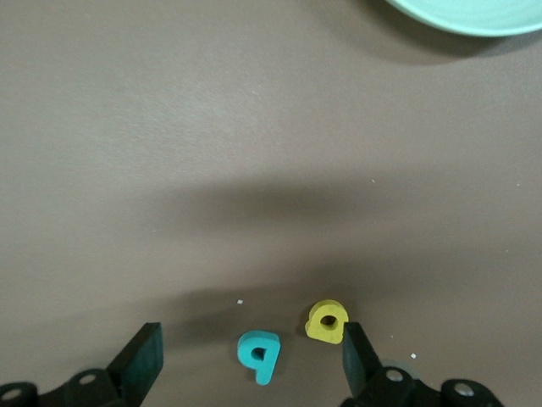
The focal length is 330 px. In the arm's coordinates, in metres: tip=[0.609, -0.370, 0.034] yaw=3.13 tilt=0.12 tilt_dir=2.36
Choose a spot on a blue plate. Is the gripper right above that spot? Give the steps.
Blue plate: pixel (471, 17)
Where the gripper would land: (251, 293)
Gap right in the image ≈ 0.131 m
Gap up in the image ≈ 0.163 m
Image right, in the arm's axes = (cos(yaw), sin(yaw)) = (cos(3.13), sin(3.13)) = (-1.000, 0.012)
Image up, in the arm's axes = (-sin(yaw), cos(yaw)) = (-0.012, -1.000)
Move = gap right × image right + gap up × image up = 0.131 × (-1.000, 0.012) + 0.163 × (-0.012, -1.000) = (-0.133, -0.161) m
New position = tip + move = (0.609, -0.370) + (-0.133, -0.161) = (0.476, -0.531) m
Length of the move = √((-0.133)² + (-0.161)²) = 0.209 m
Lined up (within 0.02 m)? 0.209 ≥ 0.02, so no
